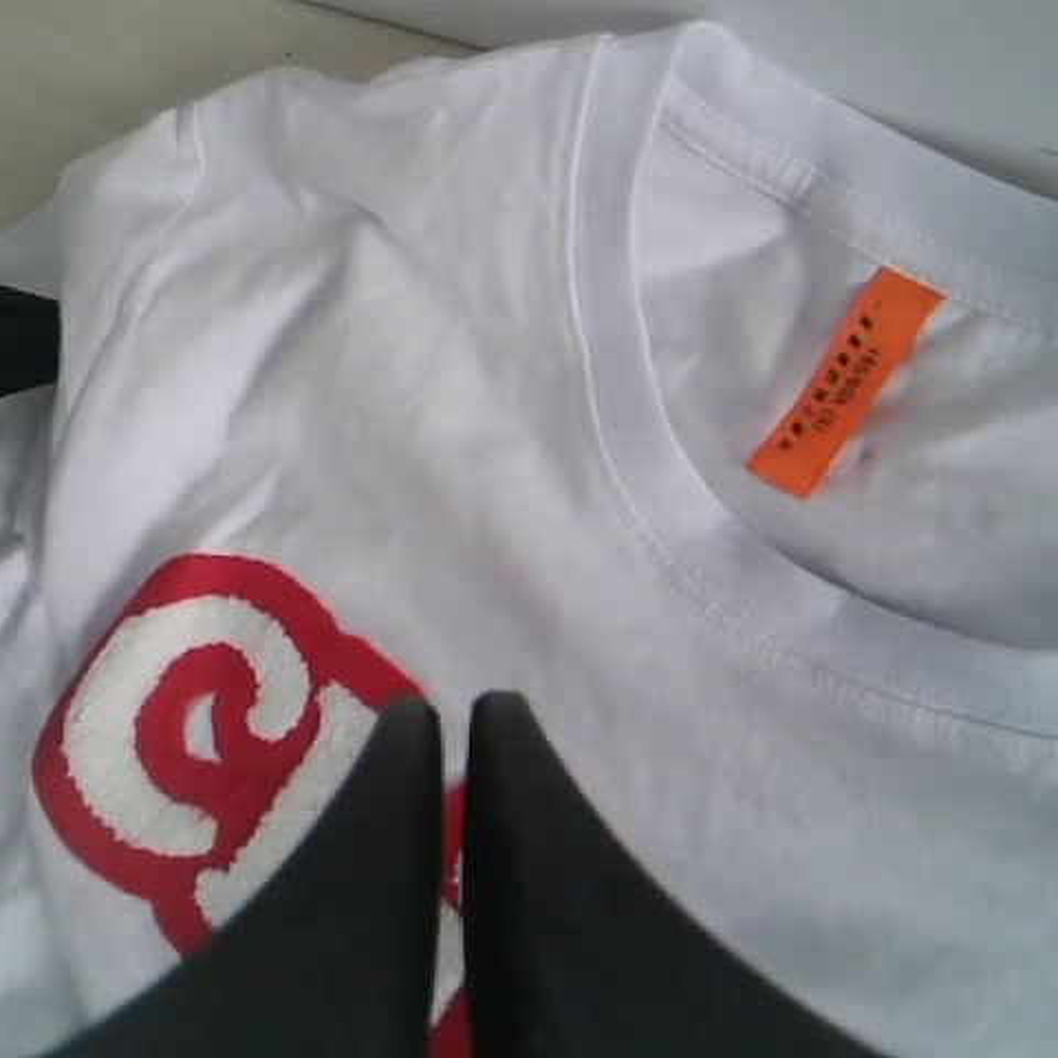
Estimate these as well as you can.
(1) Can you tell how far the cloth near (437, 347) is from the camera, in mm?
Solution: 275 mm
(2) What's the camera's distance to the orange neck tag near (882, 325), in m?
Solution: 0.235 m
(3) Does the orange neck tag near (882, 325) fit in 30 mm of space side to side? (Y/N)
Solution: Y
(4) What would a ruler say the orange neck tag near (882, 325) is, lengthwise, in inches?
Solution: 2.1 in
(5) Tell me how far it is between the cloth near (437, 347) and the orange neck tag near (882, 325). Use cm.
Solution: 10.4 cm
